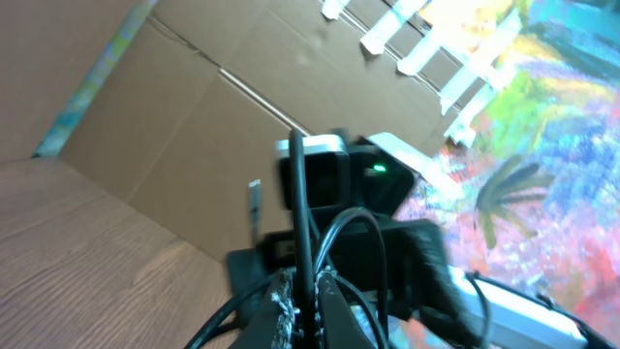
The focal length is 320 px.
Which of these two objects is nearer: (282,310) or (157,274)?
(282,310)

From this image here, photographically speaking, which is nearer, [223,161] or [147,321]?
[147,321]

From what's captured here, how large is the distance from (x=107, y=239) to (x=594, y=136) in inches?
51.36

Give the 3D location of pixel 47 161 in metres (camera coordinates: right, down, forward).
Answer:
(-0.642, -0.033, 0.760)

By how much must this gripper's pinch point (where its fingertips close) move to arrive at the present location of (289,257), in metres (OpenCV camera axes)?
(-0.014, 0.023, 0.122)

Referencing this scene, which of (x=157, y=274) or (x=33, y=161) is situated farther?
(x=33, y=161)

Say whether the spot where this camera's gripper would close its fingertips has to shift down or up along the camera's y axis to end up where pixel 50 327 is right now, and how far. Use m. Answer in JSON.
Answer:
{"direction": "down", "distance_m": 0.185}

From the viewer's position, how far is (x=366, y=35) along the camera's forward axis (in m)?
0.806

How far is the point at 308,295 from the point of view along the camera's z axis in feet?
0.286

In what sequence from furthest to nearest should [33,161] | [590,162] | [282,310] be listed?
1. [590,162]
2. [33,161]
3. [282,310]

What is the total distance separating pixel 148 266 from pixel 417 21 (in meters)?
0.875

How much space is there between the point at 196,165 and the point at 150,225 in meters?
0.195

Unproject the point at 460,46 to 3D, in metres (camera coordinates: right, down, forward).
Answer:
(0.398, -0.343, 0.831)

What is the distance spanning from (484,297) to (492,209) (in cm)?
71.4

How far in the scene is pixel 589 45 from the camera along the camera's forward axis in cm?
85.5

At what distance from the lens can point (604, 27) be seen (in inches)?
33.40

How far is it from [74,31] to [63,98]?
0.590ft

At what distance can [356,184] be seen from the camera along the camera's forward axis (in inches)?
8.01

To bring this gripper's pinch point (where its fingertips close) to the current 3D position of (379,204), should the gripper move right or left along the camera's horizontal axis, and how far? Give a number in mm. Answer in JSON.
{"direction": "right", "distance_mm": 65}

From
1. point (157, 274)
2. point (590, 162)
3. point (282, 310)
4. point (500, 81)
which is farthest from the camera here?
point (590, 162)

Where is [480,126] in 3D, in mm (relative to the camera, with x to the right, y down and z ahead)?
(476, -136, 876)

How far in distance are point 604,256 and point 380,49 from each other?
3.134 feet

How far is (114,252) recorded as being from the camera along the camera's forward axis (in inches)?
25.61

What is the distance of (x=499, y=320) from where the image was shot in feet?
1.047

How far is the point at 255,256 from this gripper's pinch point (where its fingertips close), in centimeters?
10.9

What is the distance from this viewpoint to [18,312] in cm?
43.7

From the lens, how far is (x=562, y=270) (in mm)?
980
